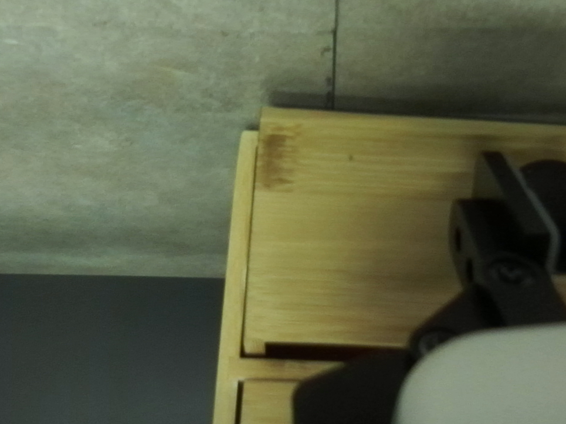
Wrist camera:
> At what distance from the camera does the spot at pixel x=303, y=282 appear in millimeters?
172 mm
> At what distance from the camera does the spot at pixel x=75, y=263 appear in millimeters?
432 mm
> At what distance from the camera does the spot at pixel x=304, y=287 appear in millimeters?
172 mm
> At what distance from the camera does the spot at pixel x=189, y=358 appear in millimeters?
481 mm
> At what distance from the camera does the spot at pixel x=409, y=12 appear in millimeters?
156 mm
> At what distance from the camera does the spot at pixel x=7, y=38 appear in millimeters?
179 mm
